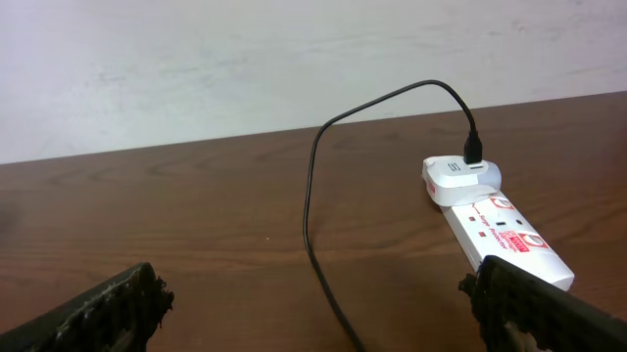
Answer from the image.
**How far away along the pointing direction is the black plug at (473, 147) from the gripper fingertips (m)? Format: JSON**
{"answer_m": 0.243}

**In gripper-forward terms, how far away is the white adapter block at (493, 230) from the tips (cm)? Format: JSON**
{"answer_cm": 17.8}

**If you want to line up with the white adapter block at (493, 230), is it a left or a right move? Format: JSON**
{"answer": "right"}

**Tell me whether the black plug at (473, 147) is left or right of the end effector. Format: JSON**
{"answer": "right"}

